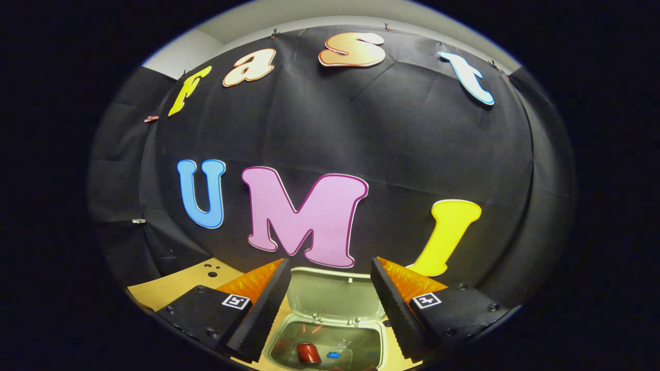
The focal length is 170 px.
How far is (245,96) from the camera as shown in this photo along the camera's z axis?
0.385 m

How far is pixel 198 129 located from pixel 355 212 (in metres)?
0.653

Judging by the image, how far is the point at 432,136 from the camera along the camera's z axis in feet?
0.985

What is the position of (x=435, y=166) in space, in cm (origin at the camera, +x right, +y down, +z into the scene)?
(23.6, -6.5, 31.2)

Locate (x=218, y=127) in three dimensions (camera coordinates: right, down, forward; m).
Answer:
(-0.374, -0.249, 0.424)

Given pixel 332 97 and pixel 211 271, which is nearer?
pixel 332 97

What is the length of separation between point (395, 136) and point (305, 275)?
34.0 cm

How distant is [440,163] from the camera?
307 mm

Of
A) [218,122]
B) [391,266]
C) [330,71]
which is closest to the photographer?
[391,266]

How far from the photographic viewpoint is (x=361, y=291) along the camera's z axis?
7.02 inches

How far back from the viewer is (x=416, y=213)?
344mm

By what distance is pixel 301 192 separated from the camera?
0.401 meters

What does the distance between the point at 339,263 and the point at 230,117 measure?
23.78 inches

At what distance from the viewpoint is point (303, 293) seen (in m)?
0.194

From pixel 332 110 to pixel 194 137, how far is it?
1.777ft

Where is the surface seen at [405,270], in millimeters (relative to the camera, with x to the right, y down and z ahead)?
(61, 71, 110)

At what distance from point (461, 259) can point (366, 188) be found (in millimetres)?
390

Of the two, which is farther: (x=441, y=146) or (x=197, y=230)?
(x=197, y=230)

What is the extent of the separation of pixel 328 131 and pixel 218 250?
2.320ft

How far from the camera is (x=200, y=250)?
65.2cm

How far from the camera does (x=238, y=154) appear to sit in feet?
1.396

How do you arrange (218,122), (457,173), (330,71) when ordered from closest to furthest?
1. (457,173)
2. (330,71)
3. (218,122)

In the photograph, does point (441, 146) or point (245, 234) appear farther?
point (245, 234)
